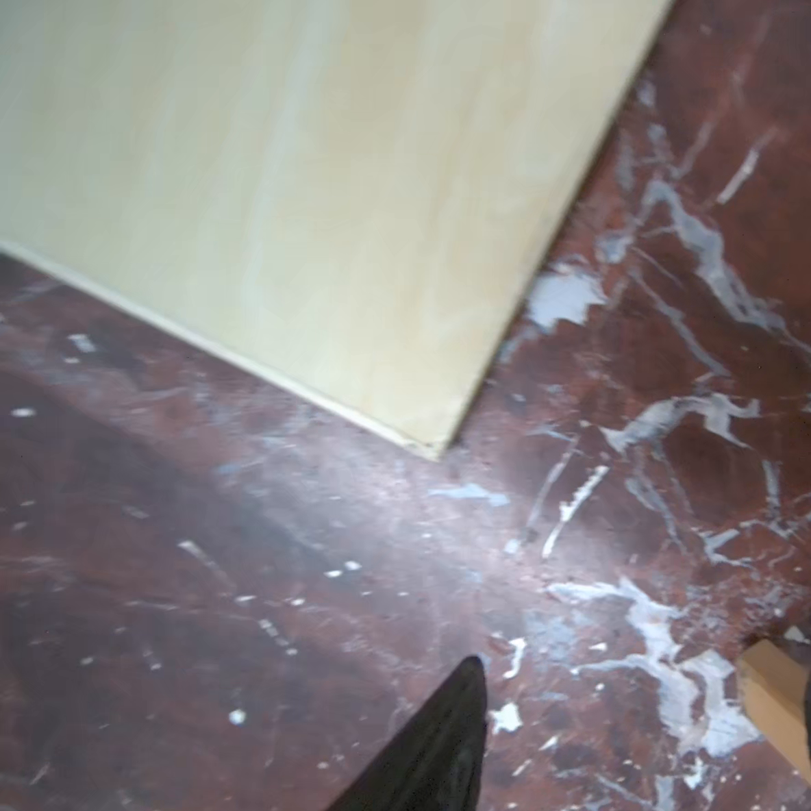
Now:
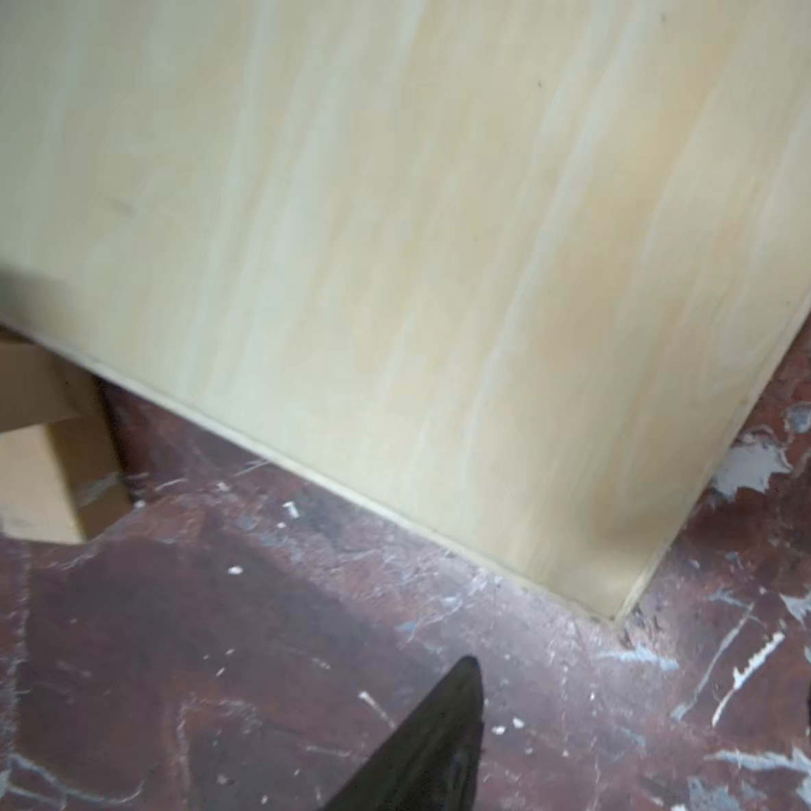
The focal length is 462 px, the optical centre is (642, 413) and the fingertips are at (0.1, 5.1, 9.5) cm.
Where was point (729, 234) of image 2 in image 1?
[517, 32]
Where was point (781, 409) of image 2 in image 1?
[593, 238]
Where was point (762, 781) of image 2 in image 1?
[593, 609]
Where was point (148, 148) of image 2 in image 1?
out of view
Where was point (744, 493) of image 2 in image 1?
[563, 325]
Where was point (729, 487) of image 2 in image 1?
[547, 318]
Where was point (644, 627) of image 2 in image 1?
[472, 463]
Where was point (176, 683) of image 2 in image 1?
out of view
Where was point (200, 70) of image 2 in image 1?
out of view
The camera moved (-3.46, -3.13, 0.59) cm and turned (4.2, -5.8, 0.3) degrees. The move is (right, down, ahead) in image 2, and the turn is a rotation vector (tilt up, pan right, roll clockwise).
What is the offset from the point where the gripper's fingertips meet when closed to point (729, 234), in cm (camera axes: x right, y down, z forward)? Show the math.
In image 1: (517, 32)
Lens distortion: small
With the camera's turn undone = (517, 32) rotated by (-4.2, 5.8, -0.3) degrees = (570, 93)
Parallax in x = 570 - 729 = -159 px
Pixels from centre = 570 - 642 = -72 px
Depth = (focal length × move right - pixels from centre × move ahead) / parallax = (462 × (-3.46) - (-72) × 0.59) / (-159) = (-1598.52 - (-42.48)) / (-159) = -1556.04 / (-159) = 9.8 cm
Right of the camera ≈ 1.9 cm
Down from the camera ≈ -3.6 cm
From the fingertips = (right, down, depth) - fingertips = (1.9, -3.6, 9.8) - (0.1, 5.1, 9.5) = (1.8, -8.7, 0.3) cm
Between the fingers? no
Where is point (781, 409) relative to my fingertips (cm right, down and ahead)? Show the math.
In image 1: (593, 238)
Lens distortion: small
With the camera's turn undone = (593, 238) rotated by (-4.2, 5.8, -0.3) degrees = (640, 277)
Parallax in x = 640 - 781 = -141 px
Pixels from centre = 640 - 642 = -2 px
Depth = (focal length × move right - pixels from centre × move ahead) / parallax = (462 × (-3.46) - (-2) × 0.59) / (-141) = (-1598.52 - (-1.18)) / (-141) = -1597.34 / (-141) = 11.3 cm
Right of the camera = (x - centre x) × depth / focal length = (781 - 642) × 11.3 / 462 = 3.4 cm
Down from the camera = (y - centre y) × depth / focal length = (409 - 413) × 11.3 / 462 = -0.1 cm
From the fingertips = (right, down, depth) - fingertips = (3.4, -0.1, 11.3) - (0.1, 5.1, 9.5) = (3.3, -5.2, 1.8) cm
Between the fingers? no
